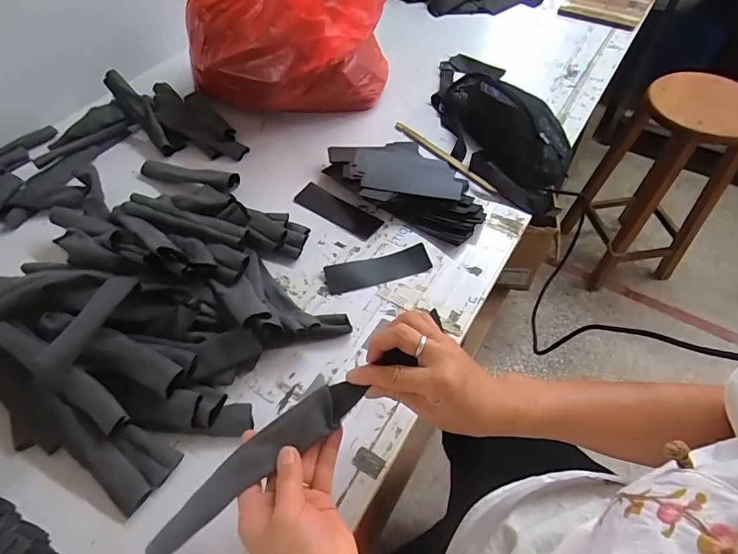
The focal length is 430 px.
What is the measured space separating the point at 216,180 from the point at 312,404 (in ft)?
1.460

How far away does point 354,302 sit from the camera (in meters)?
0.596

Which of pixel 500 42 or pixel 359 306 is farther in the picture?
pixel 500 42

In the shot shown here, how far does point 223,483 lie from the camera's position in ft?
1.200

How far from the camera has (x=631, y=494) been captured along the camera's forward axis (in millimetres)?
271

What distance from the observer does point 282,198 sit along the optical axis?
0.709 meters

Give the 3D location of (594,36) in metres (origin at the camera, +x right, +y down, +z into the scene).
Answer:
(0.542, -0.576, 1.014)

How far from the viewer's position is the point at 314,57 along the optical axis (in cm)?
72.0

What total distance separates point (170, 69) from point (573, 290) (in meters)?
1.471

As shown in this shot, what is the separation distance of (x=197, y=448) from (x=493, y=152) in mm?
624

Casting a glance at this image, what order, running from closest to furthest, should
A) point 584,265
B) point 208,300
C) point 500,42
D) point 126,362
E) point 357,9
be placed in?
point 126,362 < point 208,300 < point 357,9 < point 500,42 < point 584,265

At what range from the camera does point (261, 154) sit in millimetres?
743

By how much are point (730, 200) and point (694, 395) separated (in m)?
1.739

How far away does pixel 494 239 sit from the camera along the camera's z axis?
65.0 cm

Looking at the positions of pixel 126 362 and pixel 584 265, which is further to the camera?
pixel 584 265

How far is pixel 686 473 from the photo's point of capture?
257 millimetres

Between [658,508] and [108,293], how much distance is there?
53.9 centimetres

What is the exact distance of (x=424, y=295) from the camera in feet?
1.956

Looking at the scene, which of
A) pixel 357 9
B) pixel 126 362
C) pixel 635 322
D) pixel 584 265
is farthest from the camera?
pixel 584 265

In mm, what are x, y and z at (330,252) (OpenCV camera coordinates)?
(-57, -36, 643)

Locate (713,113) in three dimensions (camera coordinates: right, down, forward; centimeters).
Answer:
(85.4, -40.4, 104.3)

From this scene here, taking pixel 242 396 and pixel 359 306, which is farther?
pixel 359 306

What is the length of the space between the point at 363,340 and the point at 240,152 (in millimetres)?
427
